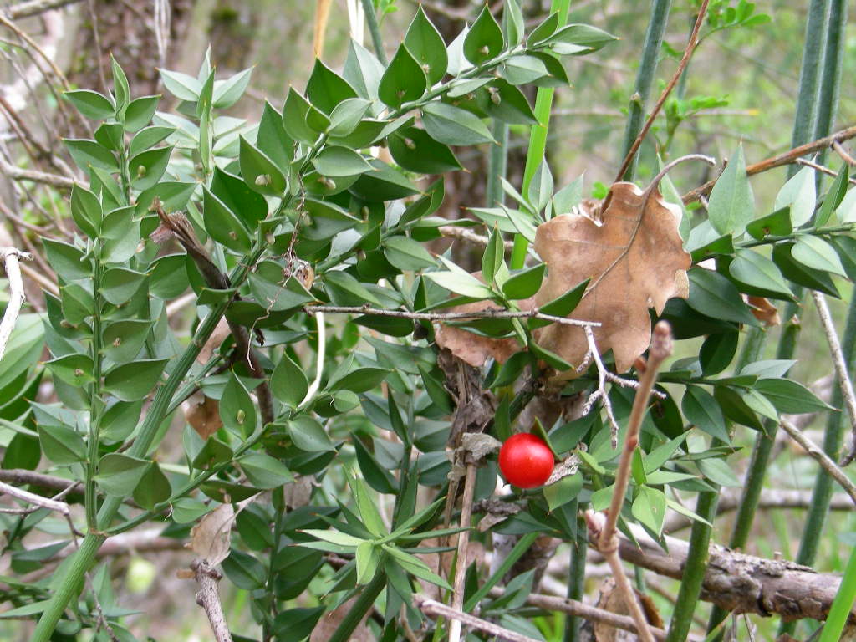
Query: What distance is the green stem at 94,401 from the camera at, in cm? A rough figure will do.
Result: 26cm.
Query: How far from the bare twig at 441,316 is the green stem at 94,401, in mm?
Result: 77mm.
